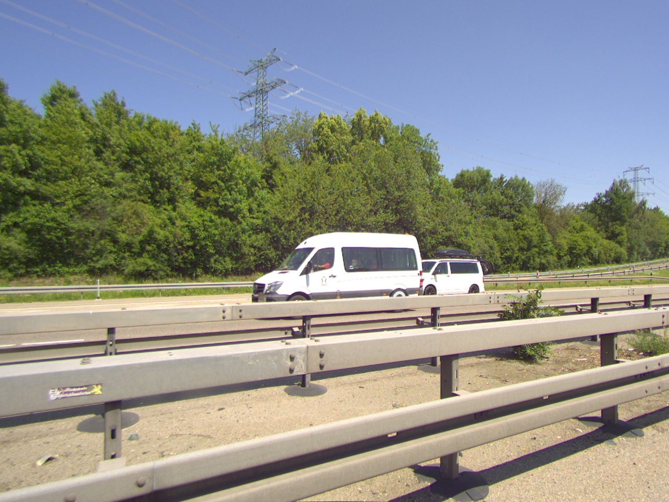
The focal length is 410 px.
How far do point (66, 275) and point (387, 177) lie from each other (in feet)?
91.0

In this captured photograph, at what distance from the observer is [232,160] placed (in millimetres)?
33173

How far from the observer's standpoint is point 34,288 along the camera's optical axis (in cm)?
2118

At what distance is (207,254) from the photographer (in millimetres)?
31419

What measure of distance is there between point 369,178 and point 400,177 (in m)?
3.29

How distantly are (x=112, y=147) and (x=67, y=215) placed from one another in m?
8.86

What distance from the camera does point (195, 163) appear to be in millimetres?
33249

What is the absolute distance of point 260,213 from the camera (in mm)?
35247

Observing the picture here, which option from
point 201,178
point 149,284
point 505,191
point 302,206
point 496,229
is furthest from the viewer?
point 505,191

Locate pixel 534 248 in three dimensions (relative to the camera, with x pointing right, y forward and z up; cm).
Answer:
(3017, 6155, 39)

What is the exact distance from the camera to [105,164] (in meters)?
33.1

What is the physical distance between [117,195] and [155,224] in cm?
478

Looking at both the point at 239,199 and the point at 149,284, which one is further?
the point at 239,199

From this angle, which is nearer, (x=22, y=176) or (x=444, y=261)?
(x=444, y=261)

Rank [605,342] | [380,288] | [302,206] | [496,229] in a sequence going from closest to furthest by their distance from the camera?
[605,342] < [380,288] < [302,206] < [496,229]

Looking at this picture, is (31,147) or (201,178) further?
(201,178)

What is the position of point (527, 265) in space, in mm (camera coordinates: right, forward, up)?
(28605, 60433, -2044)

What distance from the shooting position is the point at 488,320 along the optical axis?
680 centimetres

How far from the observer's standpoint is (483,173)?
61.4 metres

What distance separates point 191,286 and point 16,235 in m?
10.1

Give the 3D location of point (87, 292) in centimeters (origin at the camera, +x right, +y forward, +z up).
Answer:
(-1397, 2354, -225)

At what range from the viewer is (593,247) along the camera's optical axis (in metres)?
74.6

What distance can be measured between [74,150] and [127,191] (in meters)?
3.93
